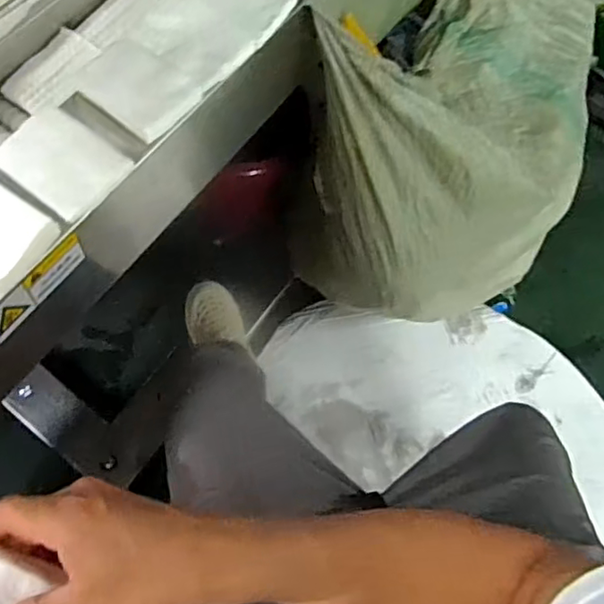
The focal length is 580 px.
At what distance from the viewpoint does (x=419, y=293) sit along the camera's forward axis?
116.1 centimetres

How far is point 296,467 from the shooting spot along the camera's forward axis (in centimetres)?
68.1

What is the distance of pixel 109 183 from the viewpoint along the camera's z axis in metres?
0.446

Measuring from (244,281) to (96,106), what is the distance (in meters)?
0.891

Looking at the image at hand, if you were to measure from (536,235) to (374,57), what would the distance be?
633 mm

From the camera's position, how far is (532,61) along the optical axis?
3.434ft

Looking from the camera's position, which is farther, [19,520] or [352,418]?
[352,418]

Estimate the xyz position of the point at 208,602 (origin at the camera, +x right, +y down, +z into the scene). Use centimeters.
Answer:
(-5.7, 17.1, 34.2)

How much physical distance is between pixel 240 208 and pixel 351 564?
1.018 metres

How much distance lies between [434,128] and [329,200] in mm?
284

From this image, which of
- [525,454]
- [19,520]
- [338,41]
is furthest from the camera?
[525,454]

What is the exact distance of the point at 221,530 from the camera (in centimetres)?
35.7

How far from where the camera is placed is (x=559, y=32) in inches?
42.58

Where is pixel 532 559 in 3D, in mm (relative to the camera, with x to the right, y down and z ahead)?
(148, 170, 436)

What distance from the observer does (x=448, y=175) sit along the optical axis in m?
0.868

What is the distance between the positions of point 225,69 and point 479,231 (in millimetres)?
633

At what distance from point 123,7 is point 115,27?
0.031m

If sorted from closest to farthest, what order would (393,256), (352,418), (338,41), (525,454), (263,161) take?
(338,41) < (525,454) < (393,256) < (263,161) < (352,418)

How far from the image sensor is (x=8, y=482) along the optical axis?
1.287m

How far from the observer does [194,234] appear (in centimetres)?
131.9

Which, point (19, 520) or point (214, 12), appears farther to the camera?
point (214, 12)

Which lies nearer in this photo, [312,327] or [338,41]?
[338,41]

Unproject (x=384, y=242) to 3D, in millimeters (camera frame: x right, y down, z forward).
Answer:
(126, -104, 982)
